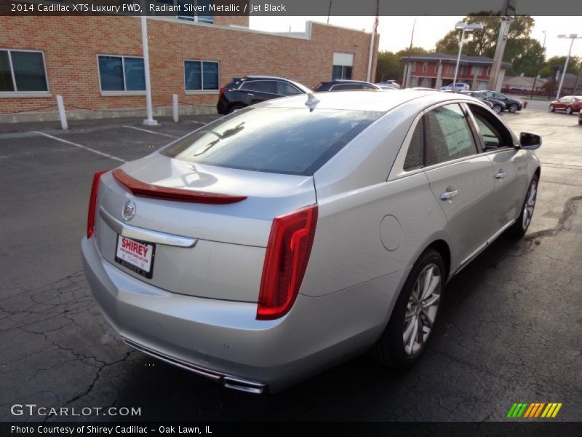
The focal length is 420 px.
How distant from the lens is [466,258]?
3318mm

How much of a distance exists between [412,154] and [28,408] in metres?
2.65

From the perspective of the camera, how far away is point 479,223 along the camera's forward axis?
11.0ft

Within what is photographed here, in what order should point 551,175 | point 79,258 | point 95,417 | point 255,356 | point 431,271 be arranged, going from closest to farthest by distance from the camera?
1. point 255,356
2. point 95,417
3. point 431,271
4. point 79,258
5. point 551,175

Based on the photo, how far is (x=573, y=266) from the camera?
14.3 feet

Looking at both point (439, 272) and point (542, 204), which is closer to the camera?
point (439, 272)

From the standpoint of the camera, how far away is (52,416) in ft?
7.47

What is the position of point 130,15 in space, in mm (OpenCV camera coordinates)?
(-6092, -7695, 16078)

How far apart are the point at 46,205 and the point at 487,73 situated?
77.4 metres

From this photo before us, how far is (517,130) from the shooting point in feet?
64.4

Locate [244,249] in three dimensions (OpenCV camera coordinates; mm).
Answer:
(-203, 134, 1834)

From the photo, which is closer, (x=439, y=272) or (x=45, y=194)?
(x=439, y=272)

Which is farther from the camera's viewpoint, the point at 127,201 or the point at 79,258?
the point at 79,258

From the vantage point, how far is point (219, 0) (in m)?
25.1

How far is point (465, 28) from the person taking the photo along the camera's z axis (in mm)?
36125

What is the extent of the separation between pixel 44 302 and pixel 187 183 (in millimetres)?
2048

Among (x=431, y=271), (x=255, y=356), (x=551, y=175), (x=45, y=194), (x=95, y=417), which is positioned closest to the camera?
(x=255, y=356)

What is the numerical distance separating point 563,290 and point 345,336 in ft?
9.22

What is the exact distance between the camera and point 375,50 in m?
29.5

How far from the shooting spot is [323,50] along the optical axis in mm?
25703

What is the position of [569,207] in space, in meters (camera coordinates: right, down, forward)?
(4.28, -0.16, 6.49)

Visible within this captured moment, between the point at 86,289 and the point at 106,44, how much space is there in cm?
1476

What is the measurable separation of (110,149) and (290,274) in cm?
943
